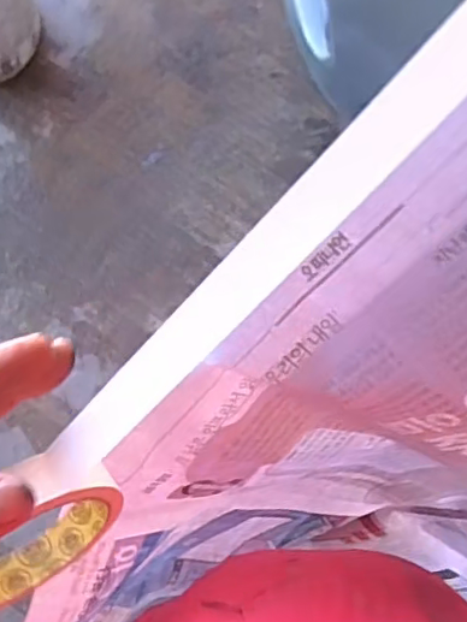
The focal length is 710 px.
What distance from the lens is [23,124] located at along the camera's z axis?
159.8 centimetres

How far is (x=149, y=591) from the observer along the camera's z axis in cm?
47.3

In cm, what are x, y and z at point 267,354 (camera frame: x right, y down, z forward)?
(1.4, 1.8, 28.9)

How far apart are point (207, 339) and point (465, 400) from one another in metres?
0.114

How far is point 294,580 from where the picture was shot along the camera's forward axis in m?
0.382

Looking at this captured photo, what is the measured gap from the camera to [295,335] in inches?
11.26

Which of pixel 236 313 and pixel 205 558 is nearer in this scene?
pixel 236 313

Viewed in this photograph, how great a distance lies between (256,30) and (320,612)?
4.944 ft

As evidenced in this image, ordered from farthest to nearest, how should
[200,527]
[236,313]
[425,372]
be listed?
1. [200,527]
2. [425,372]
3. [236,313]

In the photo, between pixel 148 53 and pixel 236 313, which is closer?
pixel 236 313

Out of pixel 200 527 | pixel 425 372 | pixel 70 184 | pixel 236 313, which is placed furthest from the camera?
pixel 70 184

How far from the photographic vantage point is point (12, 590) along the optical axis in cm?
29.5

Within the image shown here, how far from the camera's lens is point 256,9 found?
65.58 inches

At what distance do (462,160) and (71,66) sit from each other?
1535 mm

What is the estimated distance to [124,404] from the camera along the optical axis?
24.6cm

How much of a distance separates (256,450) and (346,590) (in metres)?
0.098

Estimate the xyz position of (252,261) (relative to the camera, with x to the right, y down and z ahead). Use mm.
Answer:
(6, -15, 235)

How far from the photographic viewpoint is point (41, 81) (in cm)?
162.9

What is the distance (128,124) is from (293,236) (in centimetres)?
144.7

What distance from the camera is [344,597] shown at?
0.362 meters

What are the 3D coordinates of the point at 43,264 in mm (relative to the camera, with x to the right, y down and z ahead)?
(-407, -95, 1534)

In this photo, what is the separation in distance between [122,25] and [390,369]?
5.112 ft
